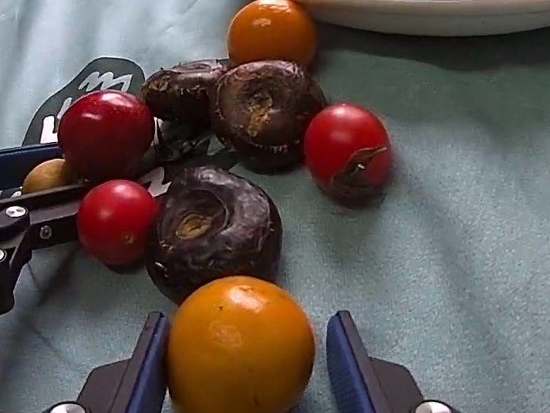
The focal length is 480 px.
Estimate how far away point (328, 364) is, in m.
0.113
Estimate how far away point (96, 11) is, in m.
0.321
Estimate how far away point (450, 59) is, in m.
0.185
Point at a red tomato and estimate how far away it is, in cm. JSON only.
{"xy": [117, 211], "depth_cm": 15.4}
